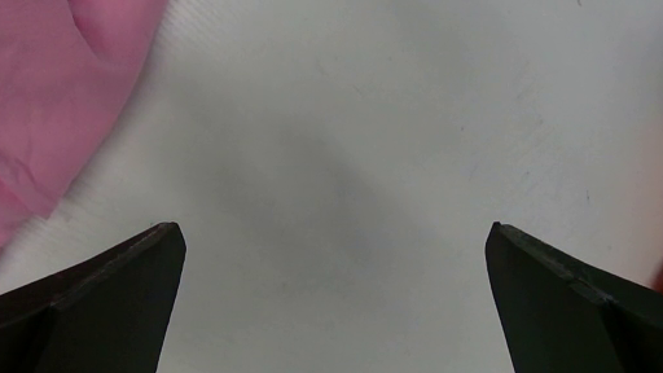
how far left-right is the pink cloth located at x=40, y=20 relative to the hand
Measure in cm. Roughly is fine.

11 centimeters to the left or so.

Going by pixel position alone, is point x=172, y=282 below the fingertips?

Yes.

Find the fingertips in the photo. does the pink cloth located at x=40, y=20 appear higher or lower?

In the photo, the pink cloth located at x=40, y=20 appears higher than the fingertips.

